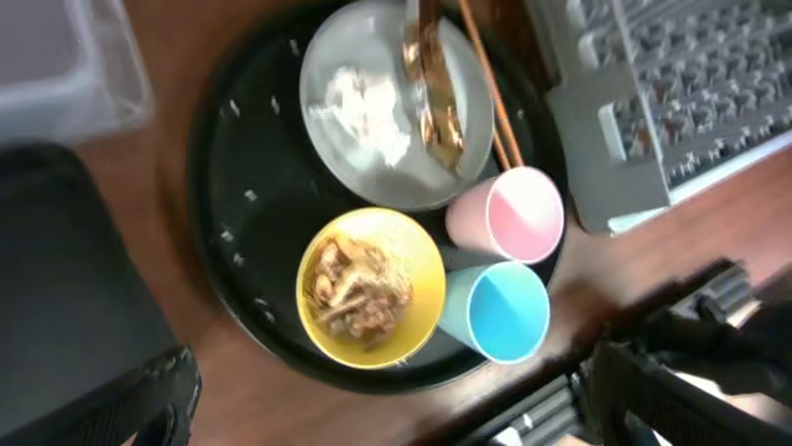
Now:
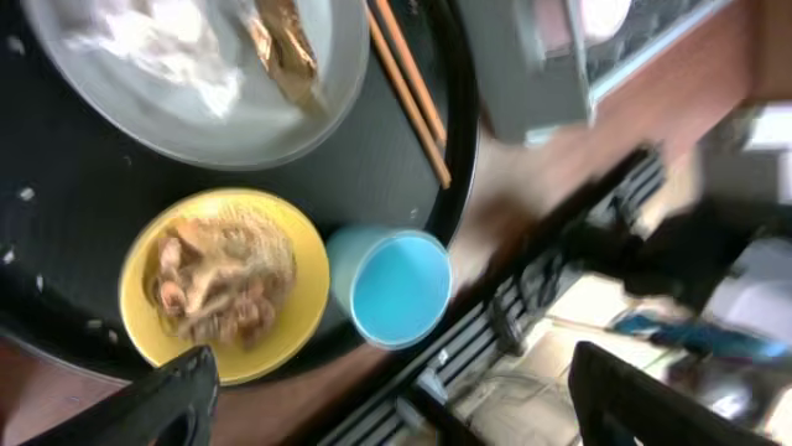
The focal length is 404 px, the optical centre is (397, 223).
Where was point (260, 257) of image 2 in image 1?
[387, 277]
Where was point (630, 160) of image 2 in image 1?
[710, 271]
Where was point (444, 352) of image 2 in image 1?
[527, 417]
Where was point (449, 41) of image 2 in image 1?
[546, 143]
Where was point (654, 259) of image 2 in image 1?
[744, 345]
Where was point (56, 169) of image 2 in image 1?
[271, 183]
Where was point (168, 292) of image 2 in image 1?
[320, 285]
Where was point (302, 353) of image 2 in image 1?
[402, 377]
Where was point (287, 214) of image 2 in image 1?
[416, 244]
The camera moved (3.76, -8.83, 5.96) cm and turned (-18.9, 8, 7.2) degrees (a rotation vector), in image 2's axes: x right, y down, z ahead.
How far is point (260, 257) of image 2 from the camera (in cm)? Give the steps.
Same point in image 1: (387, 277)
Lens distortion: small
Without the rotation = (387, 277) rotated by (18.9, -8, -7.2) degrees = (328, 147)
Parallax in y = 147 − 257 = -110 px
Pixels from centre = 147 − 223 = -76 px
Depth = (focal length × move down − pixels from centre × move ahead) ÷ parallax = (404 × (-8.83) − (-76) × 5.96) ÷ (-110) = (-3567.32 − (-452.96)) ÷ (-110) = -3114.36 ÷ (-110) = 28.3 cm
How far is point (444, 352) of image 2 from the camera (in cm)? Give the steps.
Same point in image 1: (527, 417)
Lens distortion: small
Without the rotation = (527, 417) rotated by (18.9, -8, -7.2) degrees = (471, 255)
Parallax in y = 255 − 352 = -97 px
Pixels from centre = 255 − 223 = 32 px
Depth = (focal length × move down − pixels from centre × move ahead) ÷ parallax = (404 × (-8.83) − 32 × 5.96) ÷ (-97) = (-3567.32 − 190.72) ÷ (-97) = -3758.04 ÷ (-97) = 38.7 cm
